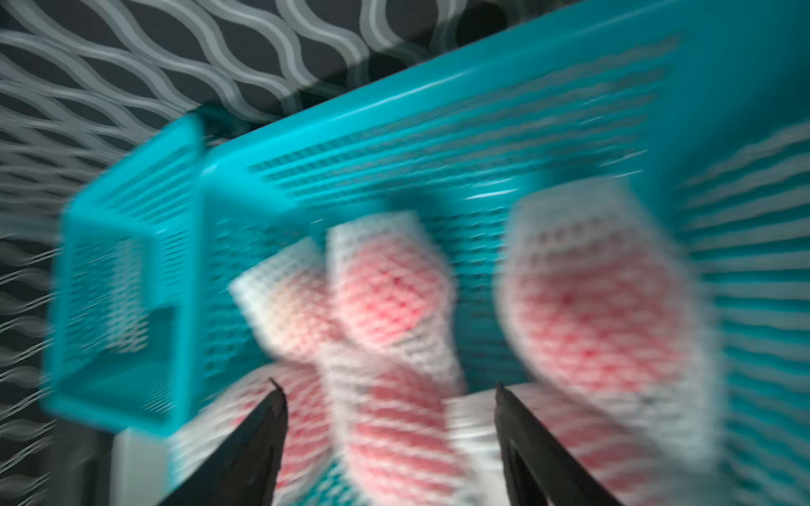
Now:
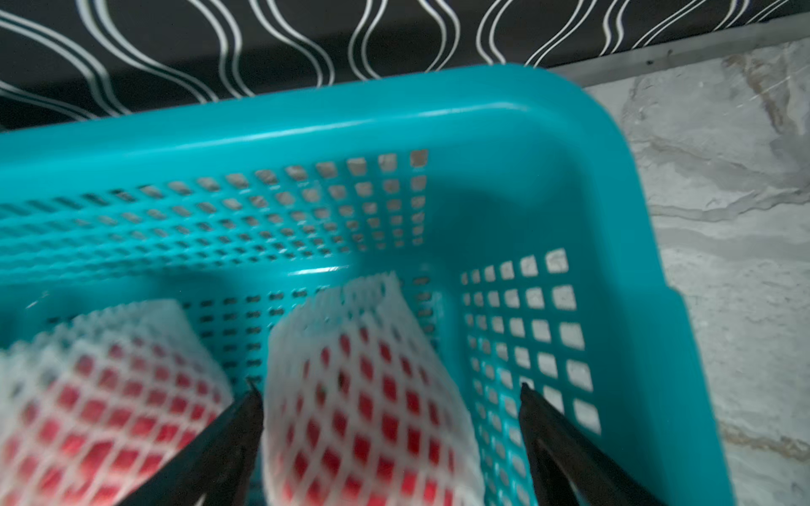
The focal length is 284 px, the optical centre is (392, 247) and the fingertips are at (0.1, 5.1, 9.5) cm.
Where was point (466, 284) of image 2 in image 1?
[688, 187]
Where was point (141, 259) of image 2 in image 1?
[385, 183]
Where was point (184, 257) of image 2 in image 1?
[418, 178]
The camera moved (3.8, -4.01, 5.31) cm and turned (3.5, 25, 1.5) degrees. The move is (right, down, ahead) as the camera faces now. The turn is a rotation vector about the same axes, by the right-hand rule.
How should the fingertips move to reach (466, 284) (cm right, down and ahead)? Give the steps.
Same point in image 1: (688, 187)
Lens distortion: small, but non-square pixels can throw off triangulation
Depth ≈ 15.3 cm
Right of the camera = (x − centre x) × depth / focal length = (466 − 392) × 15.3 / 284 = 4.0 cm
Down from the camera = (y − centre y) × depth / focal length = (284 − 247) × 15.3 / 284 = 2.0 cm
From the fingertips = (right, down, depth) − fingertips = (4.0, 2.0, 15.3) − (0.1, 5.1, 9.5) = (3.9, -3.1, 5.8) cm
Between the fingers? no
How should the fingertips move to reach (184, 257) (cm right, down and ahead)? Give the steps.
Same point in image 1: (418, 178)
Lens distortion: small
Without the rotation = (418, 178) rotated by (-3.5, -25, -1.5) degrees = (289, 194)
Disparity in x = 289 − 184 = 105 px
Pixels from centre = 289 − 392 = -103 px
Depth = (focal length × move right − pixels from centre × move ahead) / disparity = (284 × 3.8 − (-103) × 5.31) / 105 = (1079.2 − (-546.93)) / 105 = 1626.13 / 105 = 15.5 cm
Right of the camera = (x − centre x) × depth / focal length = (184 − 392) × 15.5 / 284 = -11.4 cm
Down from the camera = (y − centre y) × depth / focal length = (257 − 247) × 15.5 / 284 = 0.5 cm
From the fingertips = (right, down, depth) − fingertips = (-11.4, 0.5, 15.5) − (0.1, 5.1, 9.5) = (-11.5, -4.6, 6.0) cm
Between the fingers? no
